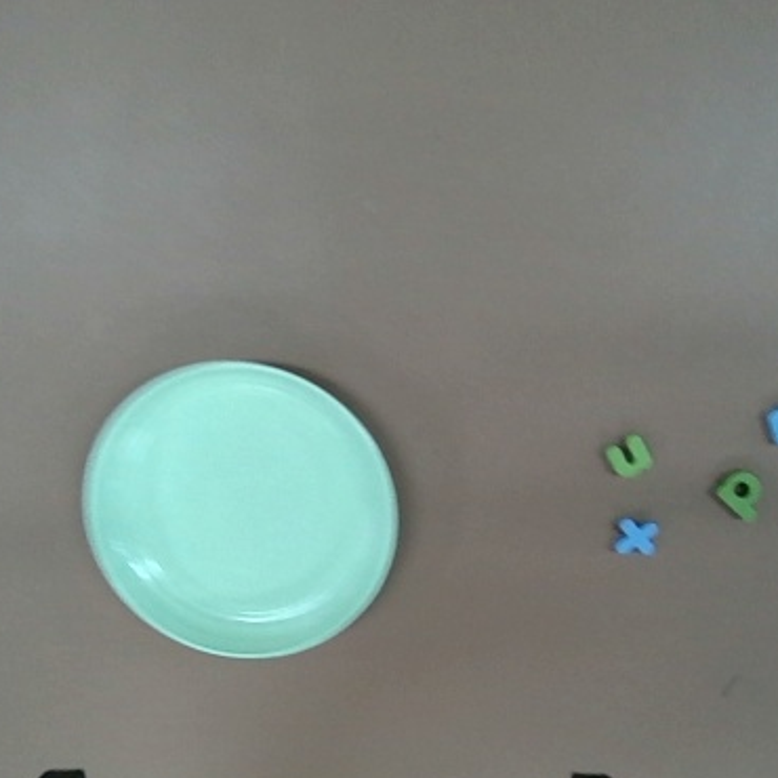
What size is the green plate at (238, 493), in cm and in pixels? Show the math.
Real span ~ 20.1 cm
Edge pixels: (85, 509), (396, 509)
Apparent span = 396 - 85 = 311 px
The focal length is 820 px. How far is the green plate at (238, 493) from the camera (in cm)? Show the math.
Distance = focal length * real span / apparent span = 820 * 20.1 / 311 = 53.0 cm
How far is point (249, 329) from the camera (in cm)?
51.5
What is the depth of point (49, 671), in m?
0.590
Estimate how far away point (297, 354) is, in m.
0.519
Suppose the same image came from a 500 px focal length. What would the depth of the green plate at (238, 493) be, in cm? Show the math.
Distance = focal length * real span / apparent span = 500 * 20.1 / 311 = 32.3 cm
